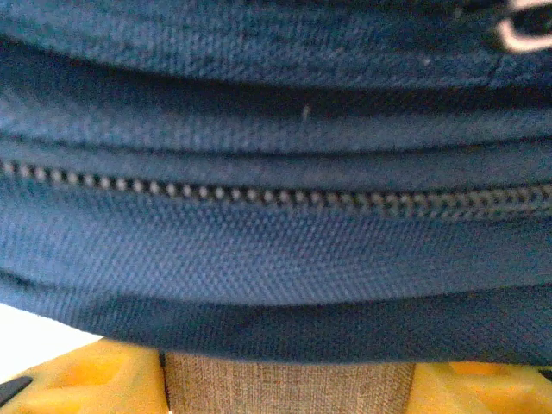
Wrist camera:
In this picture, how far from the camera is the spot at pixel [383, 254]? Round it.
6 centimeters
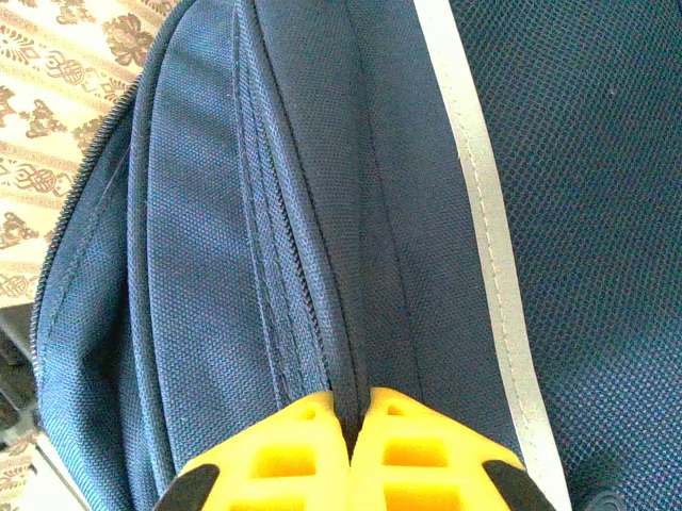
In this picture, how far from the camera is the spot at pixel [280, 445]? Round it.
7 centimeters
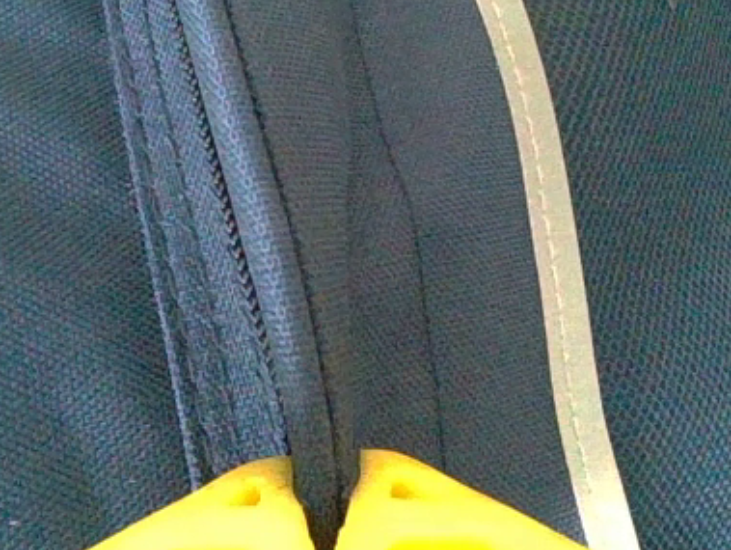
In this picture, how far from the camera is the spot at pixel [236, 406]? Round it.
9 centimeters
